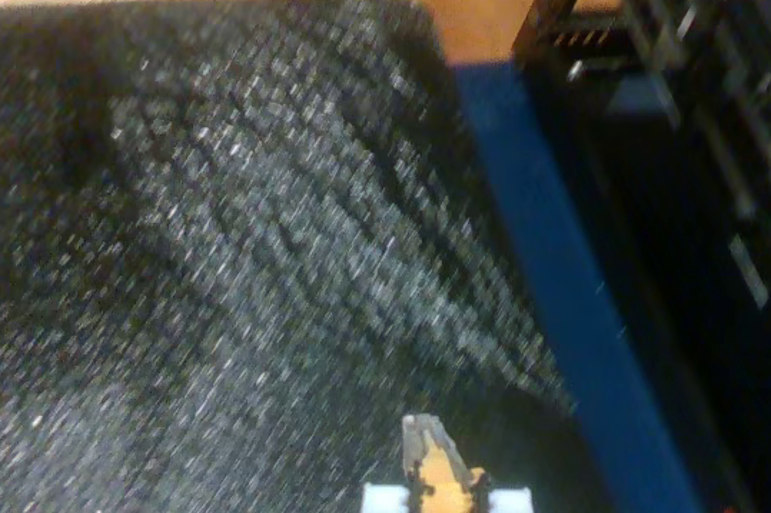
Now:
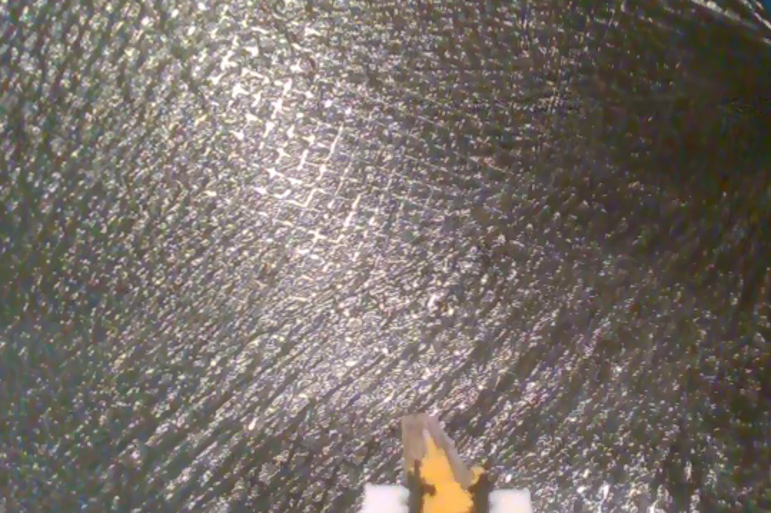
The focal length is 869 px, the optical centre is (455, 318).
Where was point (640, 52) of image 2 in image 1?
[465, 416]
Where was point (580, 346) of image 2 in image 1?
out of view
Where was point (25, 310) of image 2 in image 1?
out of view
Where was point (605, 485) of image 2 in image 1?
out of view
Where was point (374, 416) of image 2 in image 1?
out of view
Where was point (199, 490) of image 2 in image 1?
out of view
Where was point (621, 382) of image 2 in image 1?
out of view
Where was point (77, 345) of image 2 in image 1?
out of view
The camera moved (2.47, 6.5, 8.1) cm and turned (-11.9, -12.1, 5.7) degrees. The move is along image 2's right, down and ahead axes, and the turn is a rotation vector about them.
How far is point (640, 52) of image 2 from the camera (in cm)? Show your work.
In image 1: (465, 416)
Lens distortion: small
Corrected for the turn = (465, 416) rotated by (11.9, 12.1, -5.7) degrees = (653, 224)
Parallax in y = 224 - 52 = 172 px
Pixels from centre = 224 - 318 = -94 px
Depth = (focal length * move down - pixels from centre * move ahead) / parallax = (869 * 6.5 - (-94) * 8.1) / 172 = (5648.5 - (-761.4)) / 172 = 6409.9 / 172 = 37.3 cm
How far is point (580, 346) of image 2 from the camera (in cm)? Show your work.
In image 1: out of view, so can't triangulate
Depth ≈ 34.9 cm
